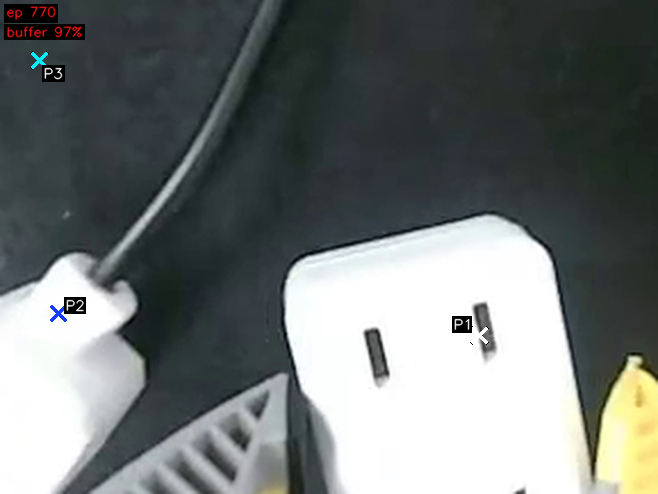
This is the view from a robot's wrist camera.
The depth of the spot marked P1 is 111 mm.
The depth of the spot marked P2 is 108 mm.
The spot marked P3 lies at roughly 123 mm from the camera.
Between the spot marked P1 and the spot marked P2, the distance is 44 mm.
